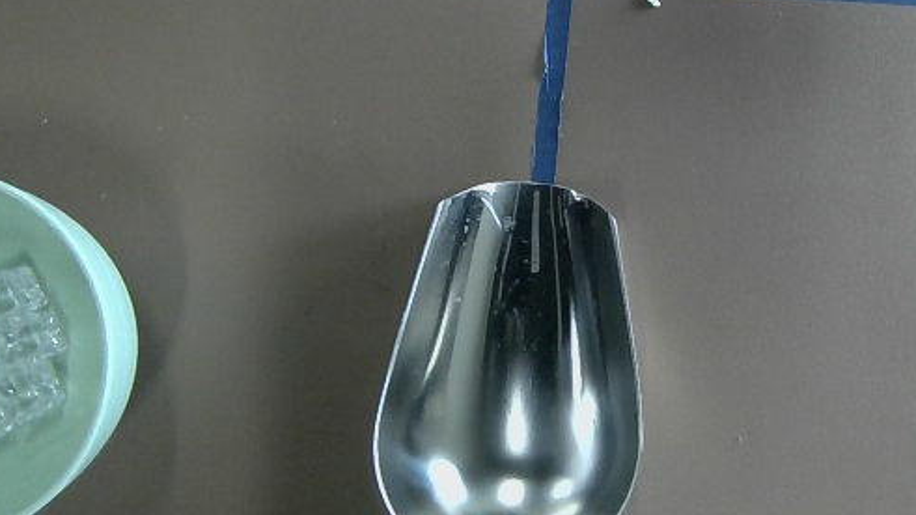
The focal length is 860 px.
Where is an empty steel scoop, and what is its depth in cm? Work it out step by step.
Location: (512, 381)
Edge pixels: (374, 430), (642, 430)
Size in the image = 642 − 374 = 268 px
Real size ≈ 9.9 cm
Depth = focal length × real size / size in the image = 860 × 9.9 / 268 = 31.8 cm
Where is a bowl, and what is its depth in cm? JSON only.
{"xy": [68, 407], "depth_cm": 35.4}
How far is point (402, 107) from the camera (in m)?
0.359
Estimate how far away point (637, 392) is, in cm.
32.7
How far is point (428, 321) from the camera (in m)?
0.328
